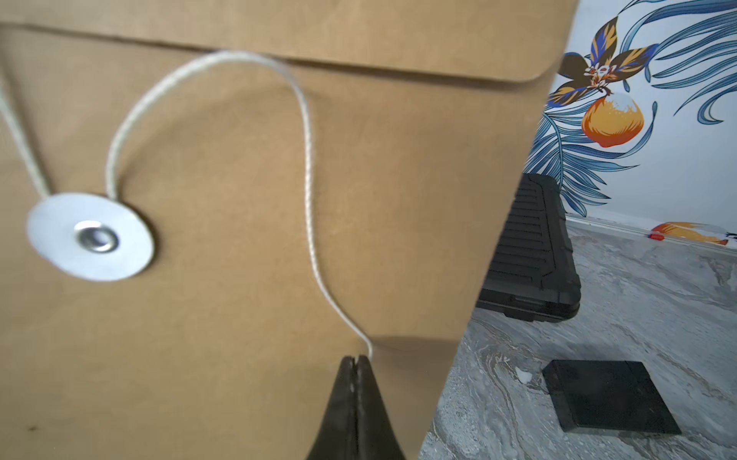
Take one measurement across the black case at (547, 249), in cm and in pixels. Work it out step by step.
Actual span ≈ 20.8 cm
Edge pixels: (522, 319), (563, 207)
Span in the image = sqrt((563 - 522)^2 + (319 - 207)^2) = 119 px
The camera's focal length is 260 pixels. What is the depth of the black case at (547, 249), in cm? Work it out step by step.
Distance from the camera = focal length * actual span / span in the image = 260 * 20.8 / 119 = 45.4 cm
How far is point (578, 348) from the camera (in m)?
0.39
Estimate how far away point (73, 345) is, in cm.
10.0
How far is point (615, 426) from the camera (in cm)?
29.9
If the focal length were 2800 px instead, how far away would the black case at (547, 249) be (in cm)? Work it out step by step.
Distance from the camera = focal length * actual span / span in the image = 2800 * 20.8 / 119 = 489.4 cm
